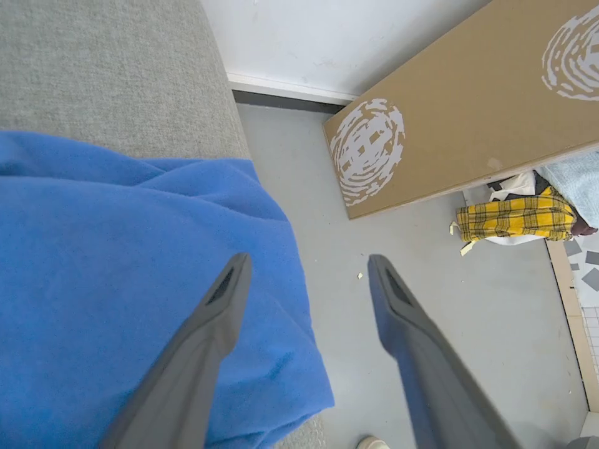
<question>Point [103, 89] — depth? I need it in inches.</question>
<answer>6.0 in</answer>
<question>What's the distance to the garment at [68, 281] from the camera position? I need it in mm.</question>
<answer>111 mm</answer>
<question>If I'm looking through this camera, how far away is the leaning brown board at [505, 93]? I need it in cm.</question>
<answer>44.0 cm</answer>
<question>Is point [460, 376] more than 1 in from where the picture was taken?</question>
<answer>yes</answer>
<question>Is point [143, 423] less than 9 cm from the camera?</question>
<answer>yes</answer>
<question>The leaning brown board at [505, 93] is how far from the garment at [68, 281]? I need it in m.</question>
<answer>0.551 m</answer>
